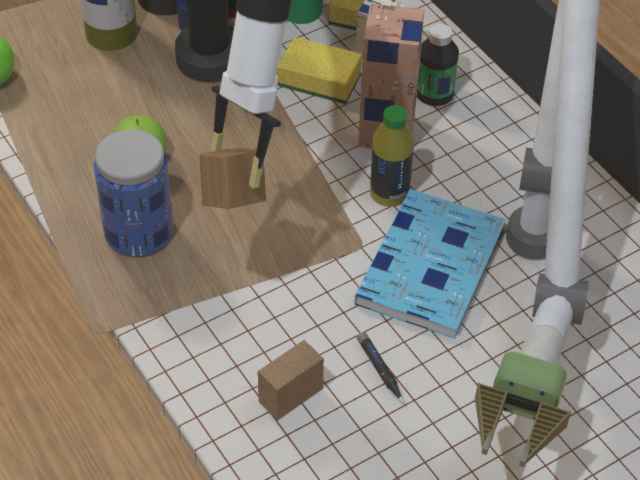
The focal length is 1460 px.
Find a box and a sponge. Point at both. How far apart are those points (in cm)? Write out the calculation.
Box: pixel (389, 66), depth ≈ 187.0 cm
Sponge: pixel (319, 70), depth ≈ 203.1 cm
Offset across the image ≈ 9.0 cm
Depth offset = 203.1 - 187.0 = 16.1 cm
Straight-line distance = √(offset across the image² + depth offset²) = √(9.0² + 16.1²) = 18.4 cm
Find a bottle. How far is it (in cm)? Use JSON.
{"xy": [437, 67], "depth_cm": 198.8}
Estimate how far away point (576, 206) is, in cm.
167.8
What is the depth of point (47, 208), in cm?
190.9
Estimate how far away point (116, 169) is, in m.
1.754
